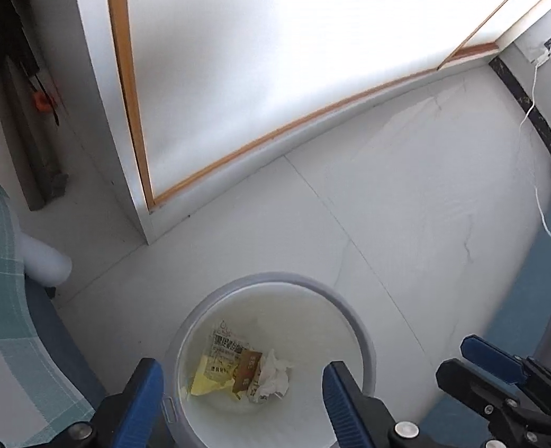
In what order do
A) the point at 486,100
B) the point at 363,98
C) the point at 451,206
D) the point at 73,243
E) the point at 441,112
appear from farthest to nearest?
the point at 486,100 > the point at 441,112 > the point at 451,206 > the point at 363,98 > the point at 73,243

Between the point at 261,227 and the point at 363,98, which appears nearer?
the point at 261,227

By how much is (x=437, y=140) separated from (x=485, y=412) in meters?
0.733

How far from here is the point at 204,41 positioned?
20.4cm

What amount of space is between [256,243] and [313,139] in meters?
0.235

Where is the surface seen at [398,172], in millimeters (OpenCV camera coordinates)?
(250, -111, 628)

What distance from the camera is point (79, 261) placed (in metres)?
0.420

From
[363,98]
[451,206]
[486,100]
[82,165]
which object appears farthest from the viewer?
[486,100]

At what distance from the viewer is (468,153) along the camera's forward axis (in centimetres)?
74.7

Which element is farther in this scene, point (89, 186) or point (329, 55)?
point (89, 186)

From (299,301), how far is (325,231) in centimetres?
22.2

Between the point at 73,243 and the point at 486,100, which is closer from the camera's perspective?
the point at 73,243

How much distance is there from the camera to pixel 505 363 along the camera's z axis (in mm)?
170

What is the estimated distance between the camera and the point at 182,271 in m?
0.451

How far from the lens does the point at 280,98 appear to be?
0.371m

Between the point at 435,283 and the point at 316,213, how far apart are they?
272 mm

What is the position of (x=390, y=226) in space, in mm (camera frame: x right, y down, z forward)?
(210, -2, 571)

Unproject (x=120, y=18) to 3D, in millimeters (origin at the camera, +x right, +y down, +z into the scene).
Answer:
(-76, -115, 135)

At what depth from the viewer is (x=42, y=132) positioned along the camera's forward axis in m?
0.482

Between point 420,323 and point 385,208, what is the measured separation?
0.705ft

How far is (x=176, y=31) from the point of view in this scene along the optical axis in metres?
0.178

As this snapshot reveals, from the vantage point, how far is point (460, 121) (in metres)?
0.788

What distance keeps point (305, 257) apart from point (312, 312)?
176 mm
